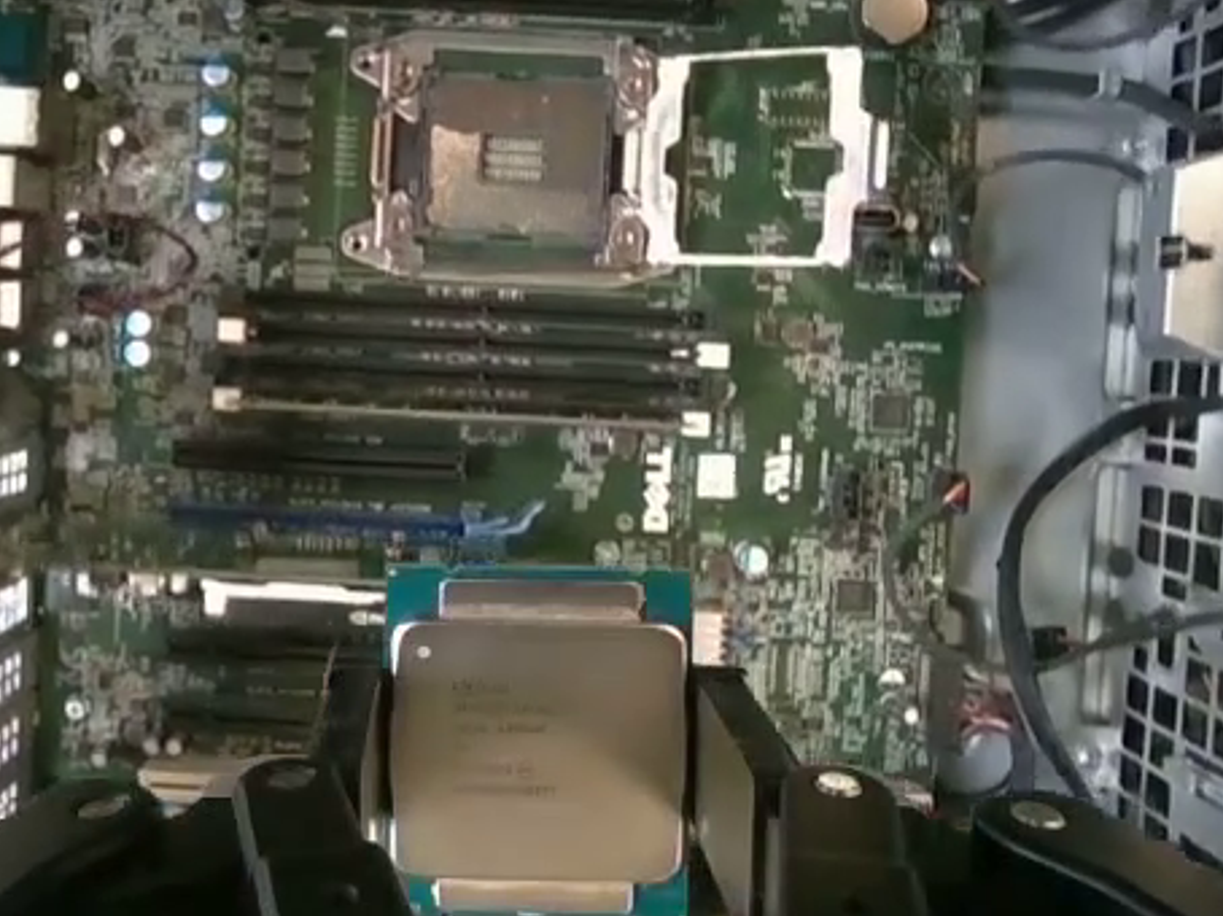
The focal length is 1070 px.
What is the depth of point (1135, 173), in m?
0.335
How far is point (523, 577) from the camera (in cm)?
16.1
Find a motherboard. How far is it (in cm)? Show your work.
Location: (510, 206)
Edges: (42, 313), (960, 330)
Span in pixels = sqrt((960 - 42)^2 + (330 - 313)^2) = 918 px
Physical span: about 28.5 cm
Depth = focal length * physical span / span in pixels = 1070 * 28.5 / 918 = 33.2 cm
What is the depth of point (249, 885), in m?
0.094
